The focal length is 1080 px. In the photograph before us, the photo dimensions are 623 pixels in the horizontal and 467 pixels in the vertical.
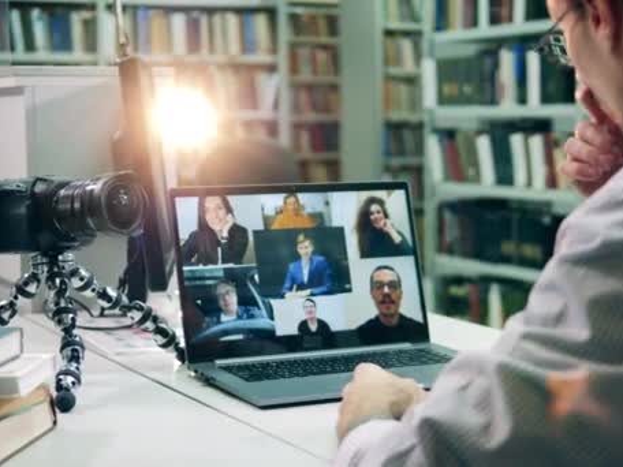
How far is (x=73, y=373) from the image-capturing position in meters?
1.35

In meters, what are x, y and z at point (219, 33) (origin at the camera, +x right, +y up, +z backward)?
(-0.50, 1.08, -5.88)

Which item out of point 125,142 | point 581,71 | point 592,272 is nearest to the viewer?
point 592,272

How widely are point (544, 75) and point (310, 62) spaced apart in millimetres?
2383

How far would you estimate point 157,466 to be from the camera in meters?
1.07

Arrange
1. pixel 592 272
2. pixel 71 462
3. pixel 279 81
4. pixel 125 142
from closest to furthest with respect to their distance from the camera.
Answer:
pixel 592 272, pixel 71 462, pixel 125 142, pixel 279 81

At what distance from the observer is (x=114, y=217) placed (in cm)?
146

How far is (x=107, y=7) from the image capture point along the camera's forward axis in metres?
5.51

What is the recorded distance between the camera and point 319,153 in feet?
21.1

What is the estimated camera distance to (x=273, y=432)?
118cm

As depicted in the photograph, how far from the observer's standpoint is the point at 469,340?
1.67 metres

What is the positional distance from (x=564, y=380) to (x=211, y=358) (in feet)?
2.58

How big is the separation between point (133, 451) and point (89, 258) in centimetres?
91

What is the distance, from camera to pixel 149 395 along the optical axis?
1.36 meters

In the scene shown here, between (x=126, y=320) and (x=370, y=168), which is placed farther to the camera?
(x=370, y=168)

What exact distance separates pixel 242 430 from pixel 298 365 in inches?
10.1

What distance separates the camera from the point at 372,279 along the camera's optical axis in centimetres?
155

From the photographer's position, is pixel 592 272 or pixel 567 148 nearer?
pixel 592 272

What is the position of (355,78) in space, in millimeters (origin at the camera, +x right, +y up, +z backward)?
(251, 878, -6128)

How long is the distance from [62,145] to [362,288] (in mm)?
722

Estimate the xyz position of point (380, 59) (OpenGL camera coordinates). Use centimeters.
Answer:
(39, 97, -604)

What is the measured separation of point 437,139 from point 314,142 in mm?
1739

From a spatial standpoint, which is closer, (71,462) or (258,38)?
(71,462)
